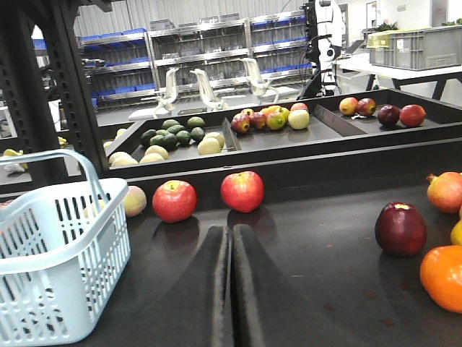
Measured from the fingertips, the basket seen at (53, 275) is 407 mm away.
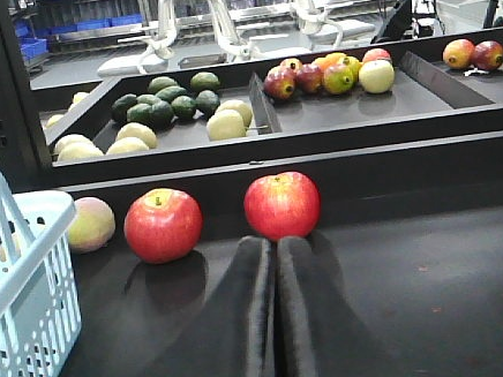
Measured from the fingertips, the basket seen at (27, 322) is 435 mm away.
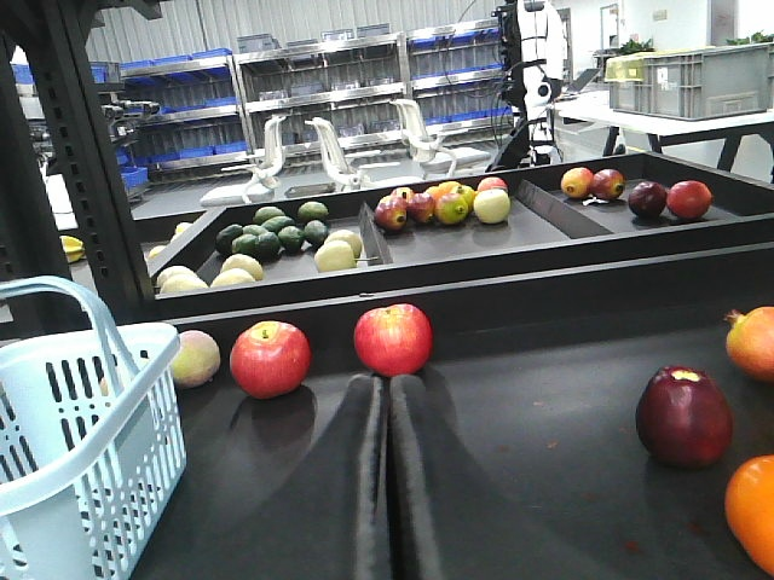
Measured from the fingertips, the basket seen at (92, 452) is 363 mm away.
